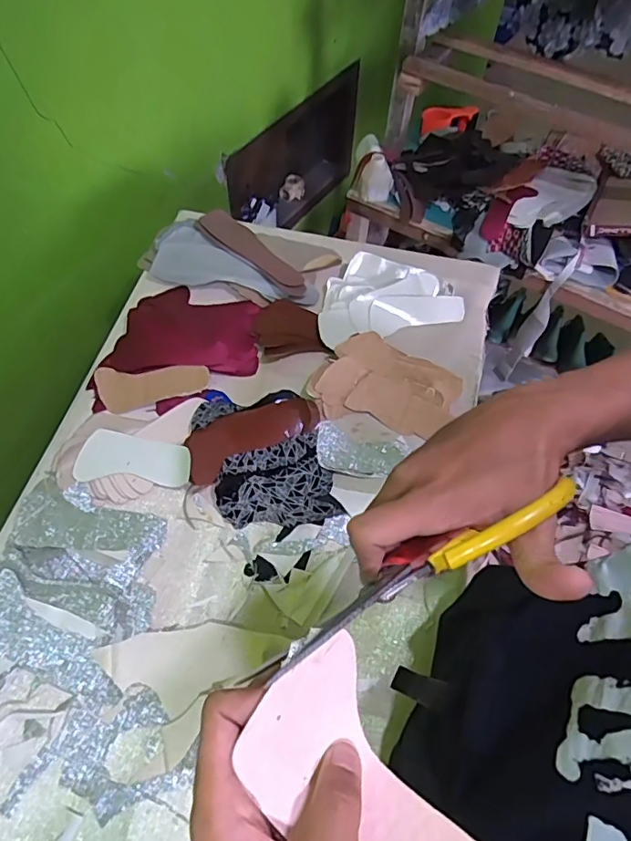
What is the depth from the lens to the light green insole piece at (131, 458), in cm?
71.6
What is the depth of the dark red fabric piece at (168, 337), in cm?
83.0
